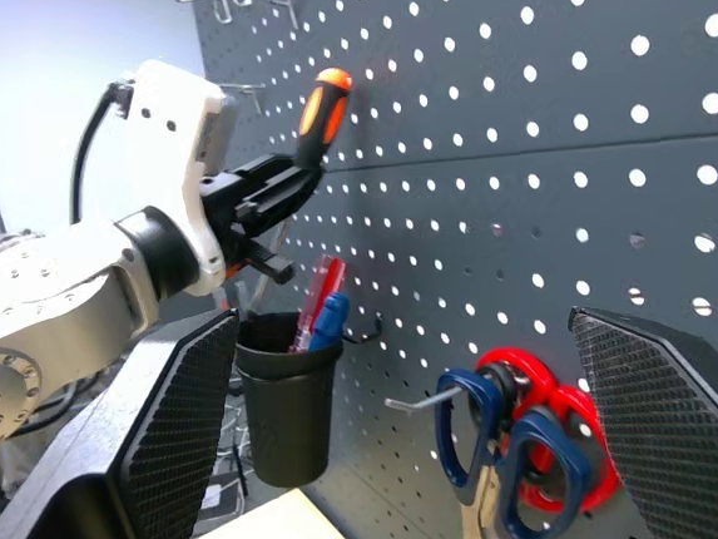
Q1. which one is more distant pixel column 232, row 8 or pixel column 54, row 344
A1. Pixel column 232, row 8

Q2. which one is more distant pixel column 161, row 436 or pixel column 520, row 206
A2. Pixel column 520, row 206

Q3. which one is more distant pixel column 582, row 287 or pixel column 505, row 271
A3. Pixel column 505, row 271

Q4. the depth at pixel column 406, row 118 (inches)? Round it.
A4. 11 inches

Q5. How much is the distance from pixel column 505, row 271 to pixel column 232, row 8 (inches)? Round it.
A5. 14 inches

